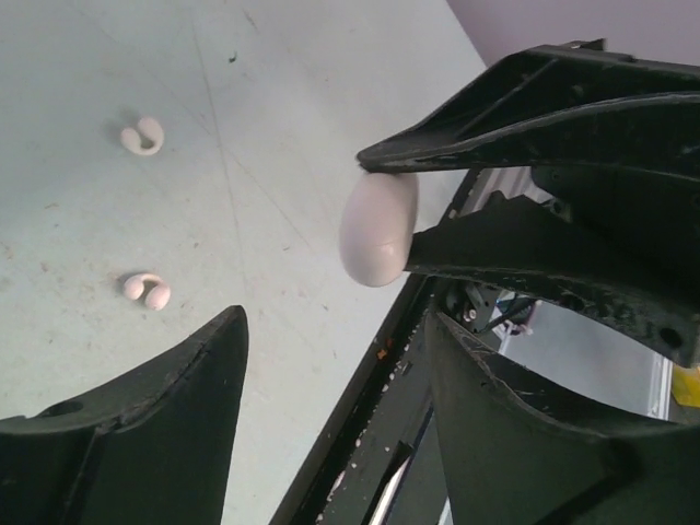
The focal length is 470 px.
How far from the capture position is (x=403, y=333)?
0.452m

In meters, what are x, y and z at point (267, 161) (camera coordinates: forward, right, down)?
(0.380, -0.067, -0.082)

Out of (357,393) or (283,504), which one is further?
(357,393)

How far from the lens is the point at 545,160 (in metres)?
0.150

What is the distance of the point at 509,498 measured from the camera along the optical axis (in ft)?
0.250

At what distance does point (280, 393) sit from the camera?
1.139 ft

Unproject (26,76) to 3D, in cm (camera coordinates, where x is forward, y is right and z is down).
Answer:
(27.6, -19.5, -11.2)

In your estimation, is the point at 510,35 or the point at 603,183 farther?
the point at 510,35

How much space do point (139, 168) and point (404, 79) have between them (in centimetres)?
32.6

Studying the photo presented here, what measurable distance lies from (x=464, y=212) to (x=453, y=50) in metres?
0.221

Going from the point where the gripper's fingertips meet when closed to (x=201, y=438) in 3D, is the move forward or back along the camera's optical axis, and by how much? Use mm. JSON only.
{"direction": "back", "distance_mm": 43}

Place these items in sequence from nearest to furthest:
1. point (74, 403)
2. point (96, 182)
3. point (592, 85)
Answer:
point (74, 403) < point (592, 85) < point (96, 182)

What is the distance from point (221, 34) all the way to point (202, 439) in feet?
1.170

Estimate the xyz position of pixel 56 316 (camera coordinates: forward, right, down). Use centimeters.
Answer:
(26.2, -16.7, 3.1)

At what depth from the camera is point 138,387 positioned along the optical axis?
0.085 m

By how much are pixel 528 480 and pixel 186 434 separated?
0.216 ft

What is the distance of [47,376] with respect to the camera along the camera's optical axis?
0.254 m

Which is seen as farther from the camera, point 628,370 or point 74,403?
point 628,370

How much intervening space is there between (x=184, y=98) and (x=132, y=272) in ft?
0.447

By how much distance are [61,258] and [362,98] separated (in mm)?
316

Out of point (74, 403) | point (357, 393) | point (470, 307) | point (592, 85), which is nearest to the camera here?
point (74, 403)

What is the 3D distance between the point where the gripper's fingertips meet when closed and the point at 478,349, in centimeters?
5.3

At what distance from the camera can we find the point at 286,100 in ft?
1.331

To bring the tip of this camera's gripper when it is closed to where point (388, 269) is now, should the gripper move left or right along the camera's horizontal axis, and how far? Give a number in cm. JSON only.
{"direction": "right", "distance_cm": 1.9}

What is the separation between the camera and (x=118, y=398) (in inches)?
3.12

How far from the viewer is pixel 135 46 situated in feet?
1.066

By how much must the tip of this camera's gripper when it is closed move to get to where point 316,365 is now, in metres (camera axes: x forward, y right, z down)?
(0.224, -0.021, 0.064)
